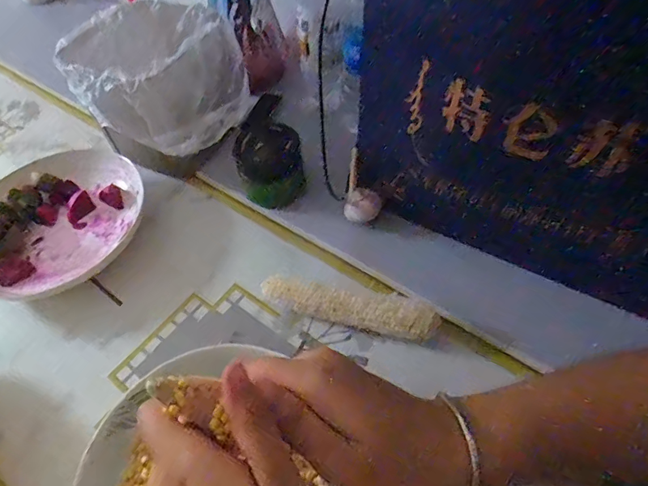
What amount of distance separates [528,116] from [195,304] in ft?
1.043

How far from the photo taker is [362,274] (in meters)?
0.431

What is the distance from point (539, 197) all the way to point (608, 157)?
0.200 feet

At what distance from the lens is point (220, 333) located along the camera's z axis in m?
0.401

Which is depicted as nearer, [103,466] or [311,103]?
[103,466]

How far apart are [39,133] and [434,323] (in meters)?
0.587

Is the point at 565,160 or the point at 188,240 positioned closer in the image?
the point at 565,160

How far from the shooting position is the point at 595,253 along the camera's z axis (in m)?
0.372

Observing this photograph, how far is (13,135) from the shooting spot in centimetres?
59.4

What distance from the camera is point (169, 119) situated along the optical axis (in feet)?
1.434

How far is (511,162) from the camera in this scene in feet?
1.090

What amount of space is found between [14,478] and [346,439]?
0.290m

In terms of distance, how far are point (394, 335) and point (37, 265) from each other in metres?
0.377

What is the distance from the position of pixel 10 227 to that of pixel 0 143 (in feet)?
0.721

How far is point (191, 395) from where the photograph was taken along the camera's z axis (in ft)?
0.697

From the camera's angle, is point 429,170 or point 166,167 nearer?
point 429,170

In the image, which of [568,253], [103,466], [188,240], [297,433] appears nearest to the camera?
[297,433]

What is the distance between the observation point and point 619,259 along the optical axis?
0.367 meters

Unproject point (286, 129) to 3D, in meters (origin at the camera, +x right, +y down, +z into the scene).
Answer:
(-0.041, -0.124, 0.473)

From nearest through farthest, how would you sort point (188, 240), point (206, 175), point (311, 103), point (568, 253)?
point (568, 253) < point (188, 240) < point (206, 175) < point (311, 103)

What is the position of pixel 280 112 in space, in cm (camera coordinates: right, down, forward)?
(-6.4, -18.7, 62.0)

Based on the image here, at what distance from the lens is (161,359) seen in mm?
386

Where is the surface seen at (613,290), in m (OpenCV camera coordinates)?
(0.241, 0.040, 0.389)
